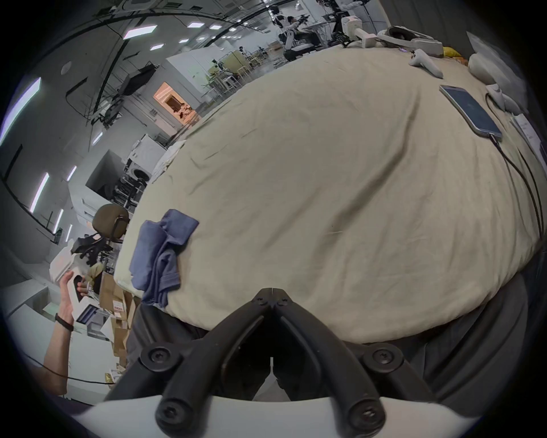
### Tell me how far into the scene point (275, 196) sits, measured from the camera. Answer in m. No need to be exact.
0.20 m

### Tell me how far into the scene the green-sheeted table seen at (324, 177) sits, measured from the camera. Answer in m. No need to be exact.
0.18 m

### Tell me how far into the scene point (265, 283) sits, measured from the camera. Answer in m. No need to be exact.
0.16 m

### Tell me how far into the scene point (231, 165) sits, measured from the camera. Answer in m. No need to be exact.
0.30 m

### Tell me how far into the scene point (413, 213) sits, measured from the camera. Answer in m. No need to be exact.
0.11 m

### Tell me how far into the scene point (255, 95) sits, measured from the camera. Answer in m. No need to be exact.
0.48 m

